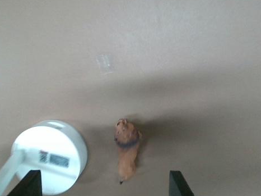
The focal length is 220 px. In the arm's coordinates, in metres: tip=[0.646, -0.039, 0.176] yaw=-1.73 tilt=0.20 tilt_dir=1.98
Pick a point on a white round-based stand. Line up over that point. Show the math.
White round-based stand: pixel (54, 156)
Spot straight below the gripper: (128, 121)
Offset right in the image ~ -0.124 m
Offset up in the image ~ -0.071 m
Image right, in the arm's axes = (cos(yaw), sin(yaw)) = (cos(-1.73), sin(-1.73)) = (-0.159, -0.987)
Image up, in the arm's axes = (-sin(yaw), cos(yaw)) = (0.987, -0.159)
Move = offset right * image right + offset up * image up = -0.124 * (-0.159, -0.987) + (-0.071) * (0.987, -0.159) = (-0.050, 0.134) m
Target = tip + move = (0.646, -0.039) + (-0.050, 0.134) = (0.596, 0.095) m
Length of the move = sqrt((-0.050)**2 + 0.134**2) = 0.143 m
Already lined up (within 0.02 m)? 0.143 >= 0.02, so no
